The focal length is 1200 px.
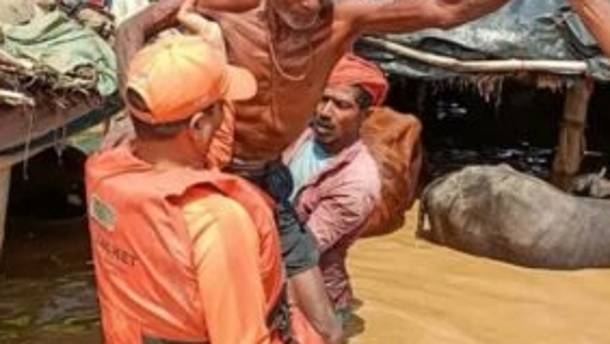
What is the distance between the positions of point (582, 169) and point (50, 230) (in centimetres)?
539

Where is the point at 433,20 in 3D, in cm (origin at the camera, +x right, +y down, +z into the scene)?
(48, -56, 446)

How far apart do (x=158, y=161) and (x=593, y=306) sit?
3.95 m

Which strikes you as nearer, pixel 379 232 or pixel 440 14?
pixel 440 14

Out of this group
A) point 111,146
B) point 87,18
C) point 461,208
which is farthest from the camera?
point 461,208

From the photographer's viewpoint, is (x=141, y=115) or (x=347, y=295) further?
(x=347, y=295)

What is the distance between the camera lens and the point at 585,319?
673 cm

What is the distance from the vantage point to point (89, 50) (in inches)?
191

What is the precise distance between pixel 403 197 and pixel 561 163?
1767 millimetres

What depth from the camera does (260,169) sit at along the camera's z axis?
498 centimetres

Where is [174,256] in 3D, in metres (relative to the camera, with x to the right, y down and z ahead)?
(-0.39, 0.25, 3.61)

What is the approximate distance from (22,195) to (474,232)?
3.02 metres

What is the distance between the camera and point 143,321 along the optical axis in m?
3.78

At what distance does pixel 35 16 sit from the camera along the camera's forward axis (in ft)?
17.5

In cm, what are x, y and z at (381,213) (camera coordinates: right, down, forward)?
(53, 28, 829)

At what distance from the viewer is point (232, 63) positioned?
4.65 metres

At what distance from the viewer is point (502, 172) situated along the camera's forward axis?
27.0ft

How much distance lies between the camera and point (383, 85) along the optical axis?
6.47 meters

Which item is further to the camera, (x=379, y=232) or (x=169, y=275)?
(x=379, y=232)

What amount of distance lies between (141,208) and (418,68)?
568 cm

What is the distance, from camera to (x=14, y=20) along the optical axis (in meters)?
5.23

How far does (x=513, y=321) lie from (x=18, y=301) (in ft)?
8.71

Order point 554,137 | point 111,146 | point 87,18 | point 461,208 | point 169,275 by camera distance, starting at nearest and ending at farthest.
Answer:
point 169,275 < point 111,146 < point 87,18 < point 461,208 < point 554,137
